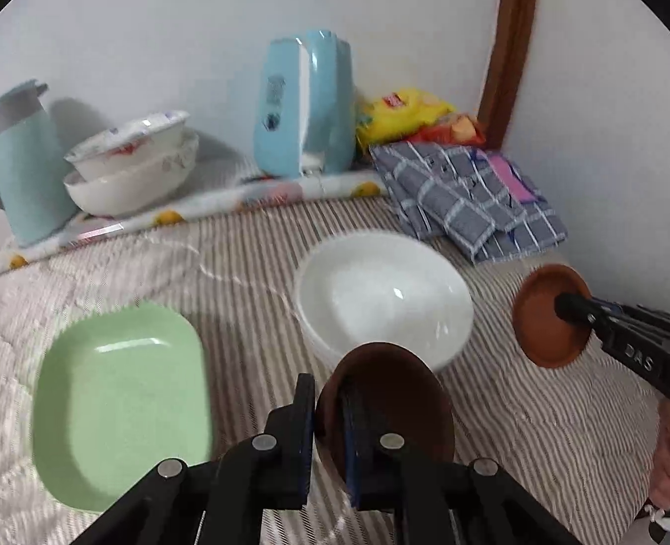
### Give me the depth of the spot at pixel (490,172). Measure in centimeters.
38.4

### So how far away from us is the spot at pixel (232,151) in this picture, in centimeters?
47.9

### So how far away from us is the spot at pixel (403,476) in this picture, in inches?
2.4

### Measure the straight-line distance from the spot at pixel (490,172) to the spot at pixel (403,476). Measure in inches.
17.0

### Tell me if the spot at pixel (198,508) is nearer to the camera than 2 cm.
nope

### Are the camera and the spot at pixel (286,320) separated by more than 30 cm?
nope

